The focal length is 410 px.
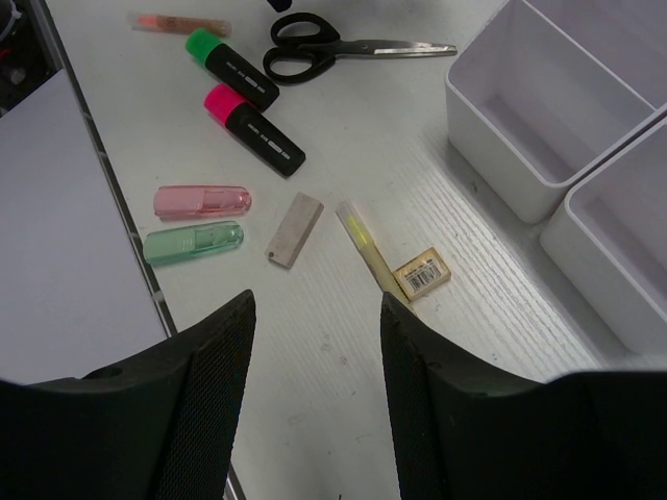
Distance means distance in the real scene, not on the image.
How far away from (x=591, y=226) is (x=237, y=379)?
240 millimetres

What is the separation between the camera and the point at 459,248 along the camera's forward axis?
0.277 metres

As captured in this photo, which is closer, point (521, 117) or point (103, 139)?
point (521, 117)

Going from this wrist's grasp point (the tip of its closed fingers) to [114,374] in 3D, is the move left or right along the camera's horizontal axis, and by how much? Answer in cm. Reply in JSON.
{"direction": "left", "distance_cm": 3.4}

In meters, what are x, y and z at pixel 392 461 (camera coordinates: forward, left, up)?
(0.259, -0.037, -0.131)

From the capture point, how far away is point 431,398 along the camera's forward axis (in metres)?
0.071

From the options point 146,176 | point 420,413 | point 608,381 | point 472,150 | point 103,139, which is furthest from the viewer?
point 103,139

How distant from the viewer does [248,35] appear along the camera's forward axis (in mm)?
367

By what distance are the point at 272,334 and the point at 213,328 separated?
0.647ft

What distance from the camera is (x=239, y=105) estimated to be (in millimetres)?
332

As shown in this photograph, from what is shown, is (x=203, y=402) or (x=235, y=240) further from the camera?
(x=235, y=240)

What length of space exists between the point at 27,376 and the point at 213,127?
10.56 inches

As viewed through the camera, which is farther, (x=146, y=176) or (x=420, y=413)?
(x=146, y=176)

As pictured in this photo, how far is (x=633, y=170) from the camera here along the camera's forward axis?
0.209 m

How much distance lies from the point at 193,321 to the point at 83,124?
238 mm

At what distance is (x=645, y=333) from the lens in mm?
204

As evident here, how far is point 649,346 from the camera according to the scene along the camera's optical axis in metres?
0.208

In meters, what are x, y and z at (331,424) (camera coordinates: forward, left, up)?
(0.273, 0.001, -0.113)

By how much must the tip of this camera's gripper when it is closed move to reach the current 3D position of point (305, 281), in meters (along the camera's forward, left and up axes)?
(0.151, 0.014, -0.002)

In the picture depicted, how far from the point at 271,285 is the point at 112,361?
0.488 ft

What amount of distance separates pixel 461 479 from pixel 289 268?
246 millimetres

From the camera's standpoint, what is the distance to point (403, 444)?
97 millimetres

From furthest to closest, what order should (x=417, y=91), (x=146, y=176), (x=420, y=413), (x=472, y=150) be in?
(x=146, y=176) → (x=417, y=91) → (x=472, y=150) → (x=420, y=413)

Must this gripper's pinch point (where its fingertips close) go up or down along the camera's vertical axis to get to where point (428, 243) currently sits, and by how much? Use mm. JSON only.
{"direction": "up", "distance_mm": 26}

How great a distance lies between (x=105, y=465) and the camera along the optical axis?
2.23 inches

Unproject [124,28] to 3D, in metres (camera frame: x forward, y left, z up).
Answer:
(0.413, 0.214, 0.233)

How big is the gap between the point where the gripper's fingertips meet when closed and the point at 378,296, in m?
0.140
